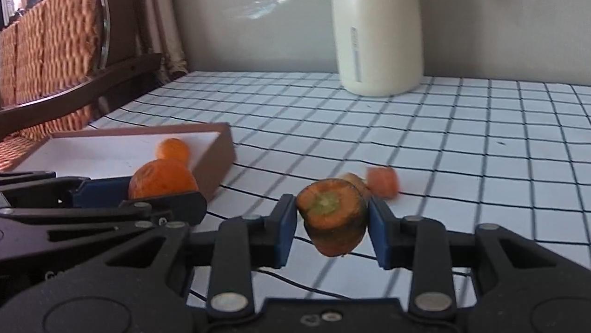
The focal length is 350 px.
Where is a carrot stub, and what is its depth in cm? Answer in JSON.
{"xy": [333, 217], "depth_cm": 13.3}
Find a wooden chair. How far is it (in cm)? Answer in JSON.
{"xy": [62, 47], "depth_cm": 76.9}
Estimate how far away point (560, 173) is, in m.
0.285
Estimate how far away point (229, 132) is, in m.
0.370
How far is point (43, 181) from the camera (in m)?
0.140
